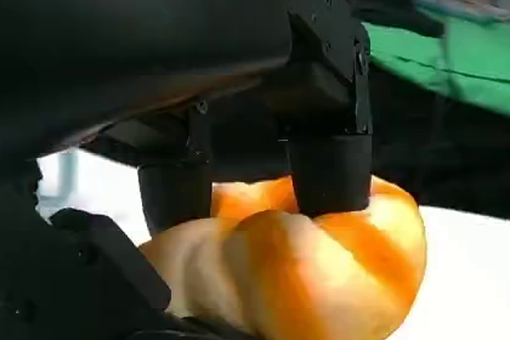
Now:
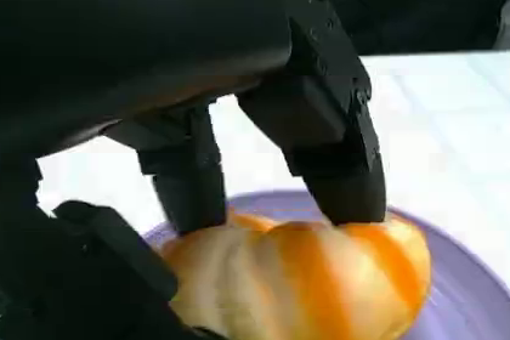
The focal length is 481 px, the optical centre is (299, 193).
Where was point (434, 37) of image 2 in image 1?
out of view
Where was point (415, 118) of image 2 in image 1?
out of view
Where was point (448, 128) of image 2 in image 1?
out of view
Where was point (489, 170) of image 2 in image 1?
out of view
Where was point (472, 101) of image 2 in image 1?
out of view
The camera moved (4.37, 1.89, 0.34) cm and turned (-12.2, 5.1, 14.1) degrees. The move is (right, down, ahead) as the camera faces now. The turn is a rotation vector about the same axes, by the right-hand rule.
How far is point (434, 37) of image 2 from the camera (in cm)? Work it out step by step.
Same point in image 1: out of view, so can't triangulate
Depth ≈ 68.1 cm
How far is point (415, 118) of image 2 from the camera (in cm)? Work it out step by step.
Same point in image 1: out of view, so can't triangulate
Depth ≈ 38.9 cm
